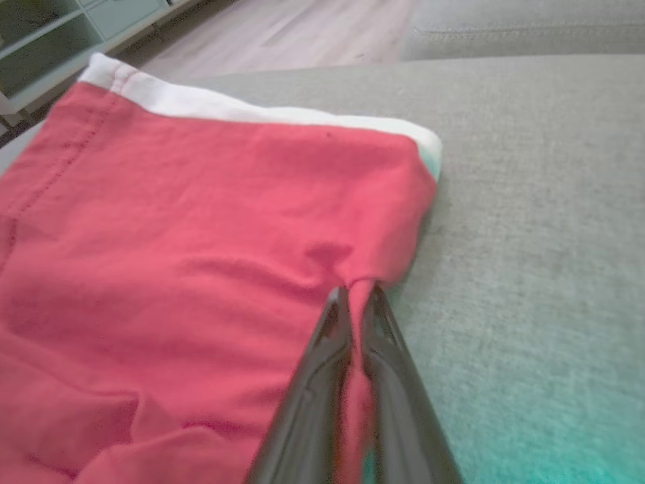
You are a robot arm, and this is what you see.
[request] Pixel column 334, row 81 is how far from the camera? Reply in plain English.
[reply] Measured from the camera, pixel column 334, row 81 is 0.246 m away.
[request] Which one is more distant from the lens: pixel column 484, row 197 or pixel column 347, row 26? Reply in plain English.
[reply] Between pixel column 484, row 197 and pixel column 347, row 26, the more distant from the lens is pixel column 347, row 26.
[request] Depth of pixel column 168, row 346 from the viewer? Reply in plain English.
[reply] From where the picture was taken, pixel column 168, row 346 is about 0.100 m away.
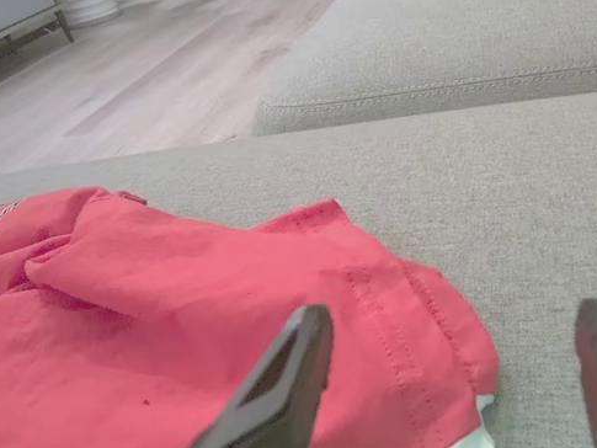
[request] Pixel column 579, row 31 is how far from the camera? Reply in plain English.
[reply] Measured from the camera, pixel column 579, row 31 is 0.510 m away.
[request] Which one is more distant from the lens: pixel column 176, row 67 or pixel column 246, row 10? Reply in plain English.
[reply] Between pixel column 176, row 67 and pixel column 246, row 10, the more distant from the lens is pixel column 246, row 10.
[request] Depth of pixel column 520, row 337 from the viewer? Reply in plain English.
[reply] From where the picture was taken, pixel column 520, row 337 is about 0.181 m away.
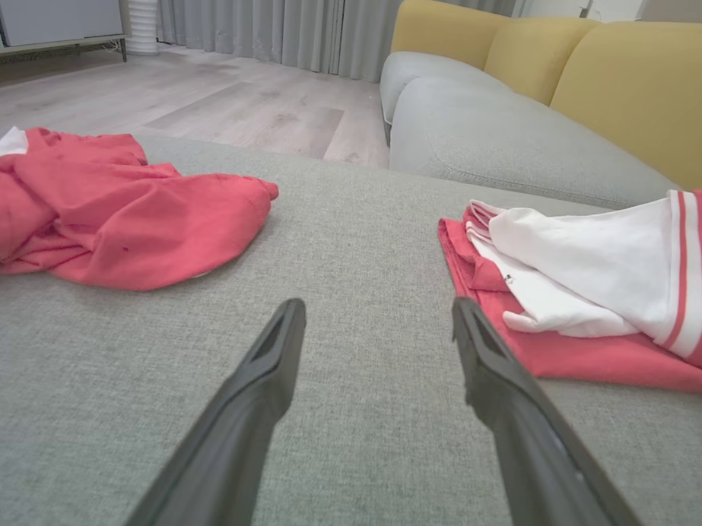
[request] Pixel column 344, row 390 is how far from the camera? Reply in plain English.
[reply] Measured from the camera, pixel column 344, row 390 is 0.165 m away.
[request] Which one is more distant from the lens: pixel column 389, row 102 or pixel column 323, row 479? Reply in plain English.
[reply] Between pixel column 389, row 102 and pixel column 323, row 479, the more distant from the lens is pixel column 389, row 102.
[request] Depth of pixel column 541, row 407 from the viewer? Reply in plain English.
[reply] From where the picture was taken, pixel column 541, row 407 is about 0.067 m away.
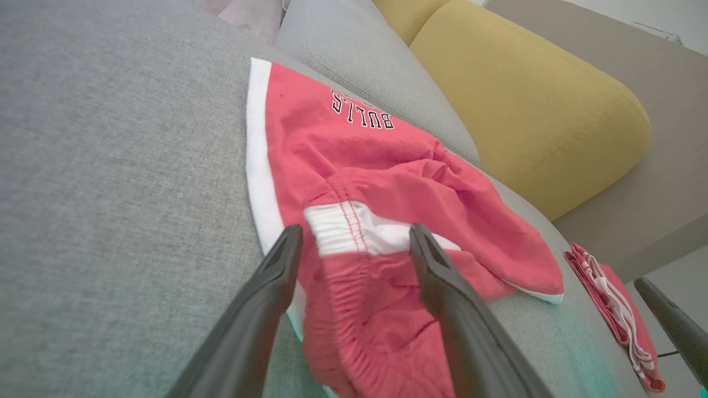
[request] Pixel column 243, row 213 is how far from the camera? Reply in plain English.
[reply] Measured from the camera, pixel column 243, row 213 is 0.131 m away.
[request] Which one is more distant from the lens: pixel column 79, row 198 or pixel column 559, row 142? Reply in plain English.
[reply] Between pixel column 79, row 198 and pixel column 559, row 142, the more distant from the lens is pixel column 559, row 142.
[request] Depth of pixel column 336, row 257 from the viewer? Reply in plain English.
[reply] From where the picture was taken, pixel column 336, row 257 is about 0.094 m away.
